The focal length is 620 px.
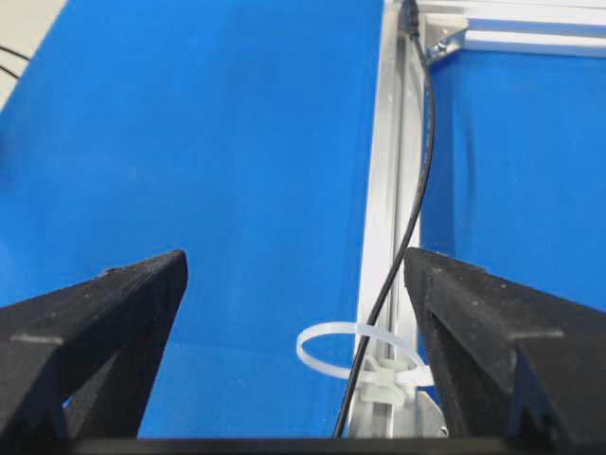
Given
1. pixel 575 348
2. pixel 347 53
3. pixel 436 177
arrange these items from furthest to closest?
pixel 347 53, pixel 436 177, pixel 575 348

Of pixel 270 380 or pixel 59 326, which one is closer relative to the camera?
pixel 59 326

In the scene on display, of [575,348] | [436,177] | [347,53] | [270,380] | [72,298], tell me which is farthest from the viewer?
[347,53]

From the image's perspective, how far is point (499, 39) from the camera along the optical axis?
43.8cm

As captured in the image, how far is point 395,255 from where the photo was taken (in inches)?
12.72

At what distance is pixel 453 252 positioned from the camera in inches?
13.88

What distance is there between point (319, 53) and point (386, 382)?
274 millimetres

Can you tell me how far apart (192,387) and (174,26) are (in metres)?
0.308

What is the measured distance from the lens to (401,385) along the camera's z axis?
27.3cm

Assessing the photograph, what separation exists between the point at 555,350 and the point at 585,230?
306mm

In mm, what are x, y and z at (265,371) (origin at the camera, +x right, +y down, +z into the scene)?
(-17, 69, 316)

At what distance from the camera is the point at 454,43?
1.405 ft

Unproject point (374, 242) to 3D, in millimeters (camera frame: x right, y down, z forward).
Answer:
(41, 3, 333)

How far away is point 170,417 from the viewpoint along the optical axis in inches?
11.95

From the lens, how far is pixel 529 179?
379 mm

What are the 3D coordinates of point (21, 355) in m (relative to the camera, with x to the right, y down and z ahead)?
(-0.036, 0.016, 0.080)

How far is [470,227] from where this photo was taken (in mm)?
362

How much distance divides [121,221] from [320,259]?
126 mm

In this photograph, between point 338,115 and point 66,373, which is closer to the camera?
point 66,373

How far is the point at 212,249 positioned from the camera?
0.363 metres

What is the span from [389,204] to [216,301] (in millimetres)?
111

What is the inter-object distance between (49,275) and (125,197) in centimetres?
6.8
